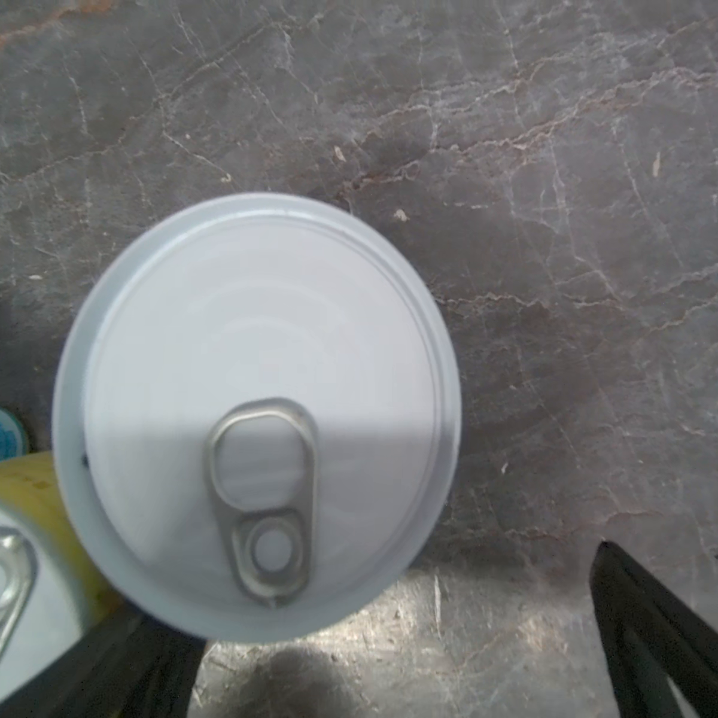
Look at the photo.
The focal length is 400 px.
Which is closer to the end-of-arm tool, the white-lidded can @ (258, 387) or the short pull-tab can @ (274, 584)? Closer one's the short pull-tab can.
